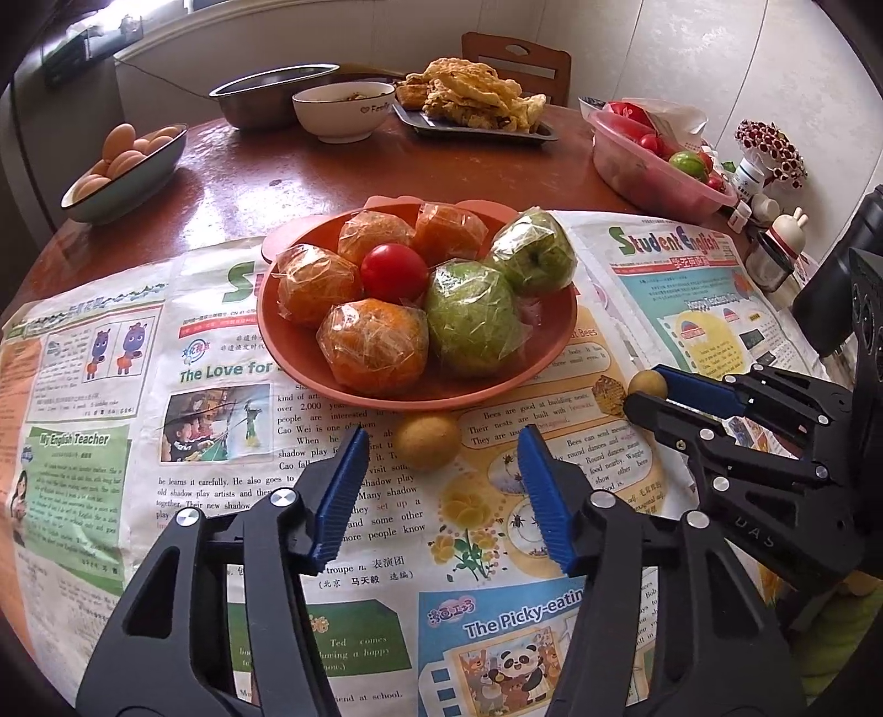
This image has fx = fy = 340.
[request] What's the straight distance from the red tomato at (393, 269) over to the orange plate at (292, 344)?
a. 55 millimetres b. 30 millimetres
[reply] a.
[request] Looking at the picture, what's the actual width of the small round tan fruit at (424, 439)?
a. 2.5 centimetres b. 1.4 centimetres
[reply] a.
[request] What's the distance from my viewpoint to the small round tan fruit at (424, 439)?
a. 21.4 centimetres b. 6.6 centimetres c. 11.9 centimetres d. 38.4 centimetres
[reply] c.
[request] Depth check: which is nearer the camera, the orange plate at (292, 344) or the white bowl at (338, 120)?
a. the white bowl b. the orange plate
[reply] b.
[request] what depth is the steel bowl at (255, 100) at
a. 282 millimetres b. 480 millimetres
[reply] a.
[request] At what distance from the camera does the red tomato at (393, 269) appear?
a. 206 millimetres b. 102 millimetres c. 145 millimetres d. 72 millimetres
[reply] c.
